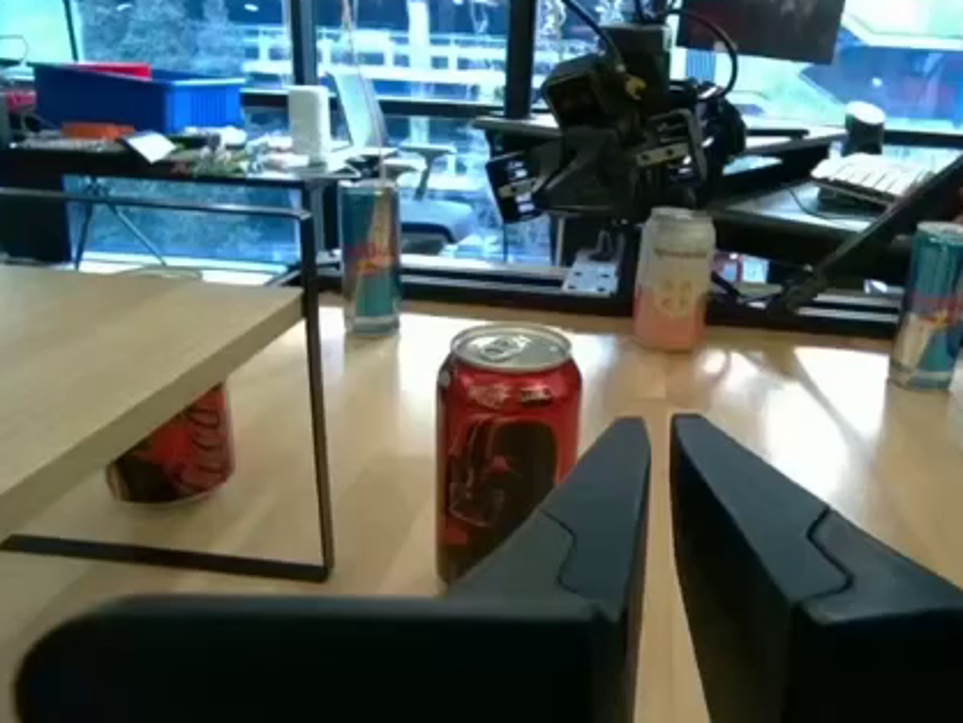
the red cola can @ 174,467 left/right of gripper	Left
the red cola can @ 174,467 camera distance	0.40 meters
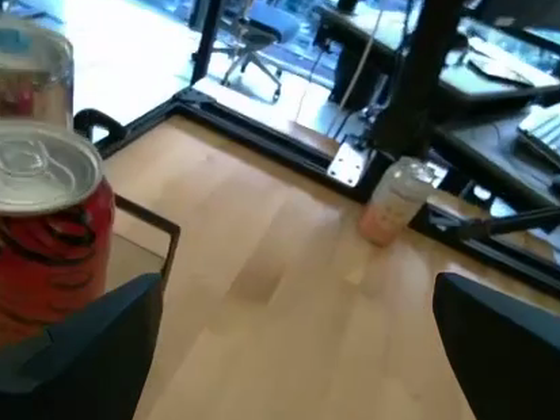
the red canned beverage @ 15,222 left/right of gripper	Left
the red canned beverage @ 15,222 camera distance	0.16 meters
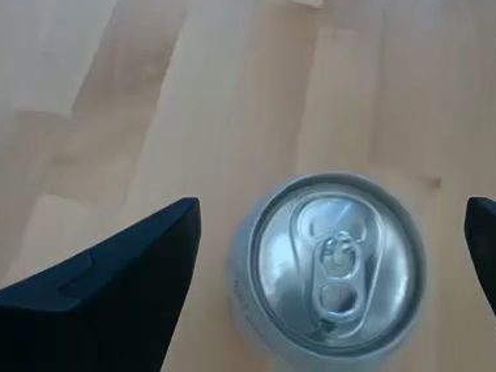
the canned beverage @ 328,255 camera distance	0.24 meters
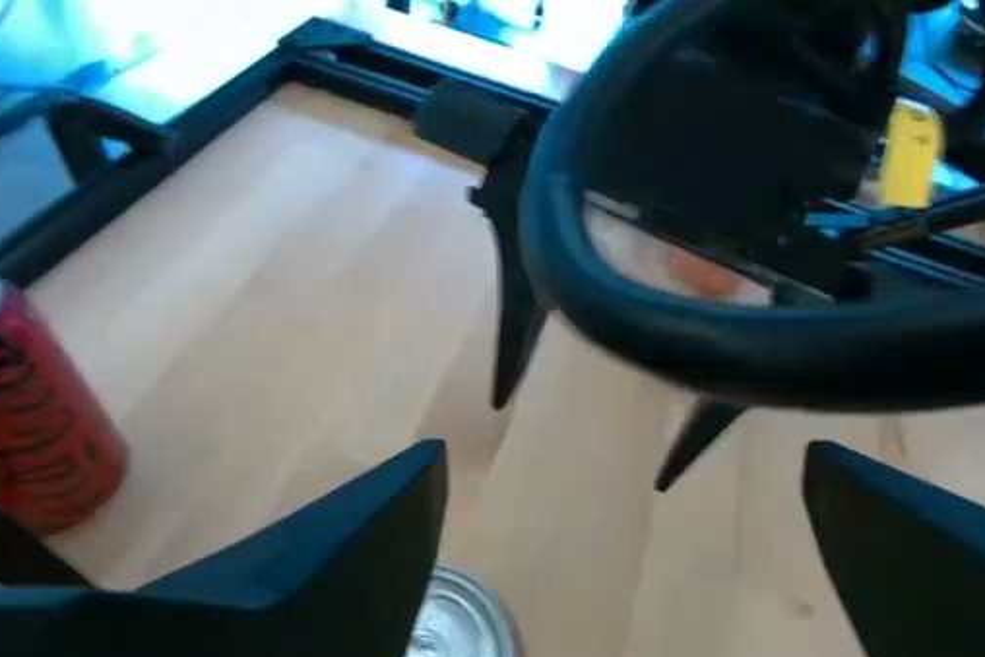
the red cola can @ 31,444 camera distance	0.23 meters
